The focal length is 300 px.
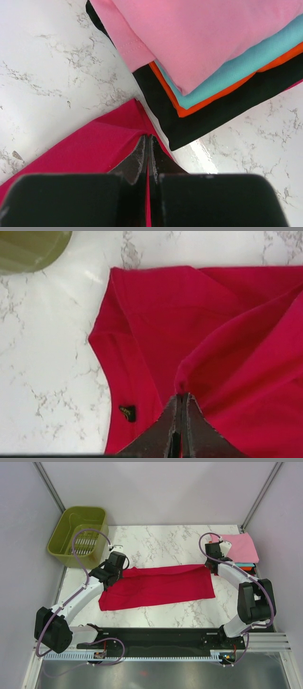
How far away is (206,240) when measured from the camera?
11.09 inches

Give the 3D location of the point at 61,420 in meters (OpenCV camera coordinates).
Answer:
(-0.094, 0.081, 0.323)

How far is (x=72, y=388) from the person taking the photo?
1.049ft

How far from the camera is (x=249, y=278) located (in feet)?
0.873

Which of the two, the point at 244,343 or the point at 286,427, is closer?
the point at 244,343

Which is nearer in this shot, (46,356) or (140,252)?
(140,252)

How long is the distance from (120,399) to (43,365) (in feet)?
0.304

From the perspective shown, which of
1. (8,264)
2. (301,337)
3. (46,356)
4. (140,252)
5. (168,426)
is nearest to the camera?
(168,426)

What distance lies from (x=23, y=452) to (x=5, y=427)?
3.5 centimetres

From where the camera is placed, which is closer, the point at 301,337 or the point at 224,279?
the point at 301,337

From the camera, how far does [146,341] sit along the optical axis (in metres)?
0.284

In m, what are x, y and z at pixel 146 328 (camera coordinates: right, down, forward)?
(-0.004, -0.014, 0.285)

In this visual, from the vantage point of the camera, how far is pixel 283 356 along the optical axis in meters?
0.223

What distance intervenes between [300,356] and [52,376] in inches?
9.57

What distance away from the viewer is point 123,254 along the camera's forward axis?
1.000ft

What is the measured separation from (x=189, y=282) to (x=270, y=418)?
14.4 centimetres

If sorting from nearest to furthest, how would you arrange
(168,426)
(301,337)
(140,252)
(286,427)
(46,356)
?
(168,426)
(301,337)
(286,427)
(140,252)
(46,356)

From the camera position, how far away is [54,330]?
0.326 meters

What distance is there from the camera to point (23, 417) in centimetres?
33.6

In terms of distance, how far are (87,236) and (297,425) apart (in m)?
0.271

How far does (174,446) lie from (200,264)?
0.747ft

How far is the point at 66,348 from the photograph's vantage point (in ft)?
1.055

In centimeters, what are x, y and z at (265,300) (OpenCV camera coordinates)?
(10.1, -3.9, 26.0)
